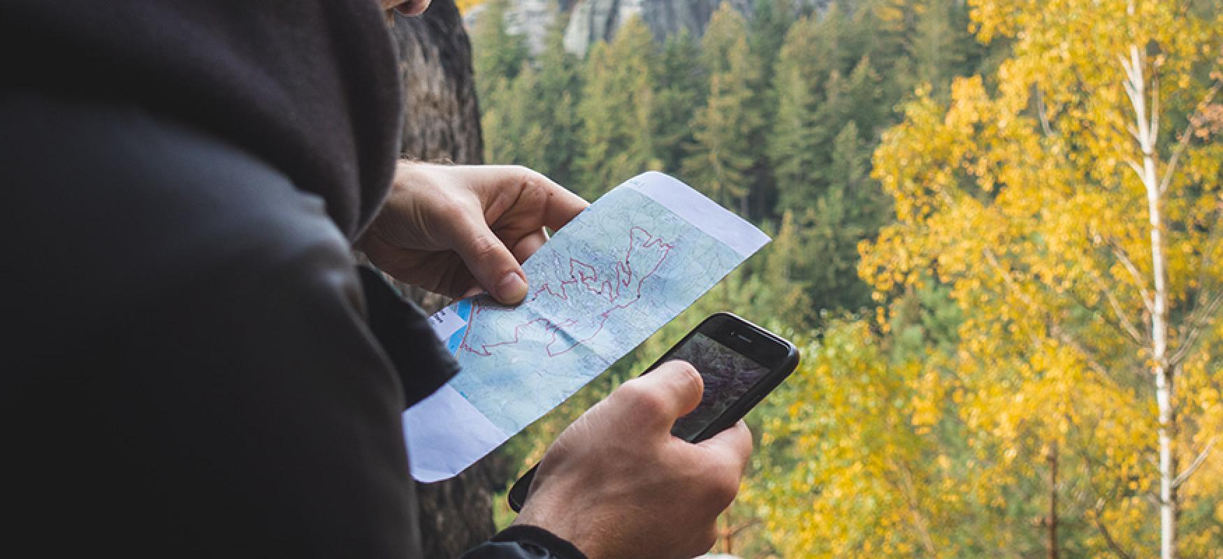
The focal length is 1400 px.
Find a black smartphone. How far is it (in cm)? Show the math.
Position in the image: (723, 376)
Opposite edges: (510, 505), (784, 339)
Apparent span = √((784 - 510)² + (505 - 339)²) = 320 px
Actual span ≈ 12.5 cm
Distance from the camera = focal length · actual span / apparent span = 1400 · 12.5 / 320 = 54.7 cm
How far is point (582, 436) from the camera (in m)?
0.464
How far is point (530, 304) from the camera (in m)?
0.579
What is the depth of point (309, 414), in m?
0.329
